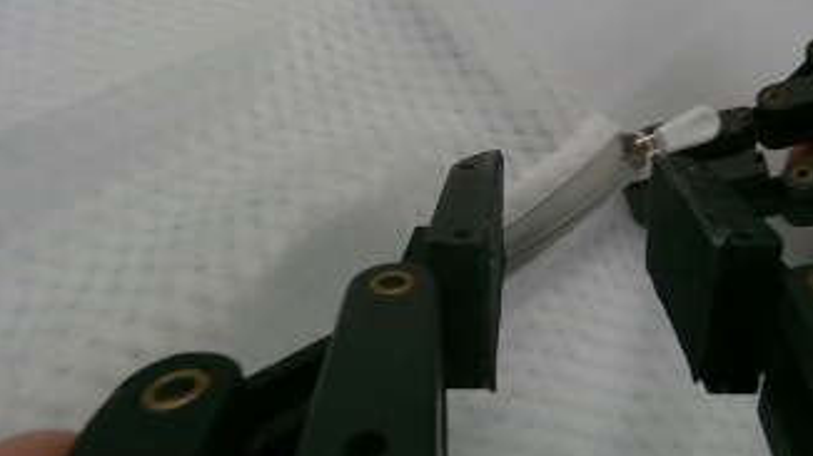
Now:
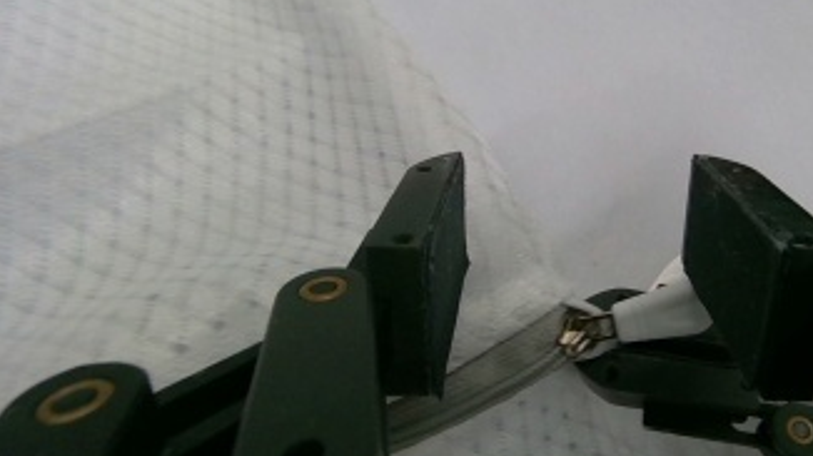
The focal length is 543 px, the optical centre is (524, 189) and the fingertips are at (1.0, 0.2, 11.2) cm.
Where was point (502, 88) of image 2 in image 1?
[538, 2]
